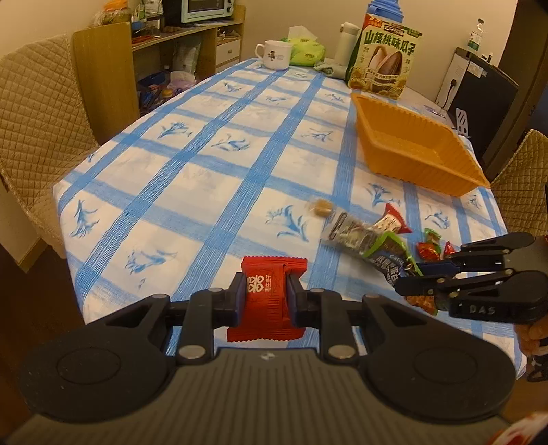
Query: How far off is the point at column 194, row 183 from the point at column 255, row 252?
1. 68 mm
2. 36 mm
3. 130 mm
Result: 3
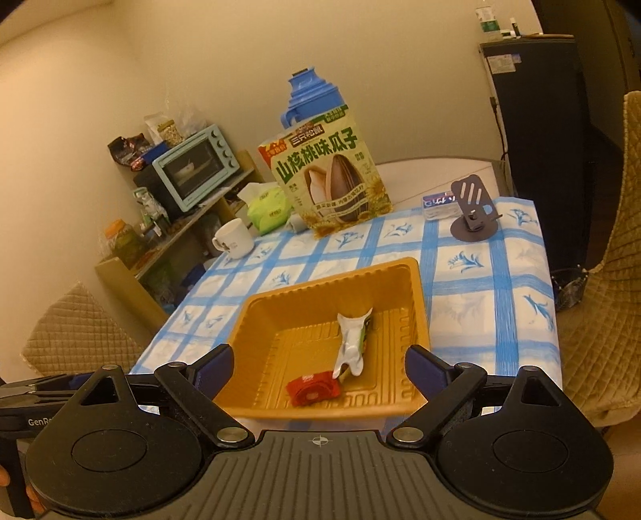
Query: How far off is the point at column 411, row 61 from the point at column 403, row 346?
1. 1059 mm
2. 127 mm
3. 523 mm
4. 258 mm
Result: 1
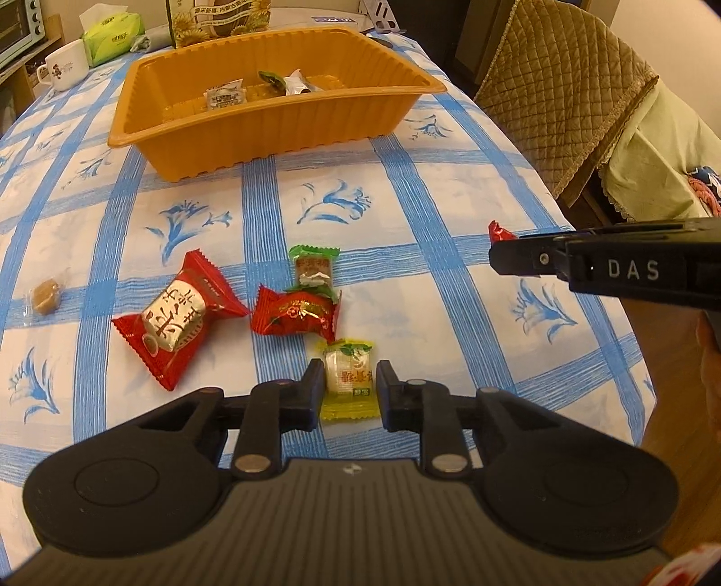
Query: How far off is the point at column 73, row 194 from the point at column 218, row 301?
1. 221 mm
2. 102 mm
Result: 1
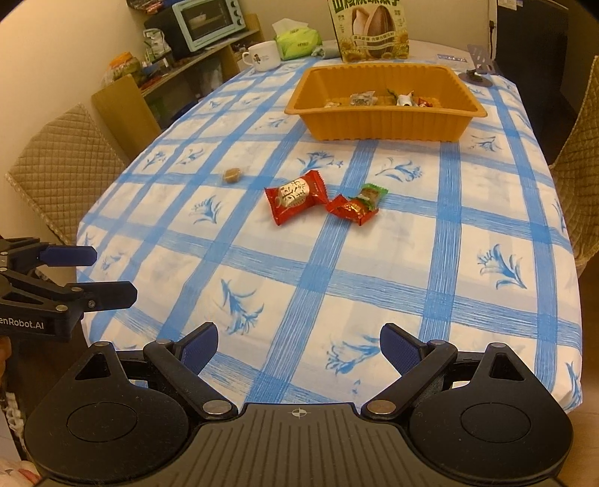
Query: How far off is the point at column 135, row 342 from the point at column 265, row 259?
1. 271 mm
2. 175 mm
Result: 2
